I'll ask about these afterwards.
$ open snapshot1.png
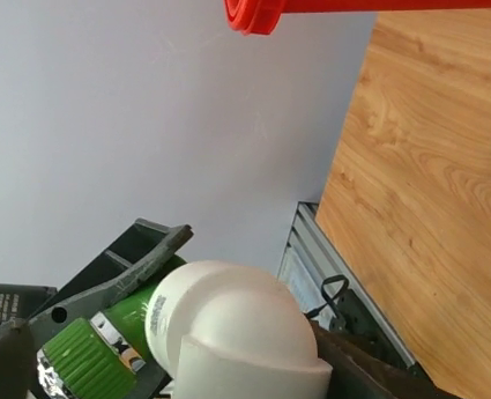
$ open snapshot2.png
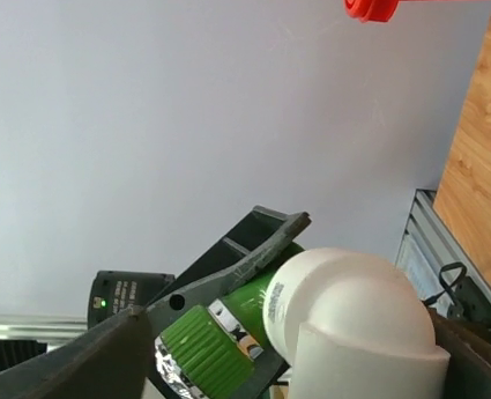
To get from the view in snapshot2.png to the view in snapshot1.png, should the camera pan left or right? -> Right
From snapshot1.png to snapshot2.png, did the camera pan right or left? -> Left
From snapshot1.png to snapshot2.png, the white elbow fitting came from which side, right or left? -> Left
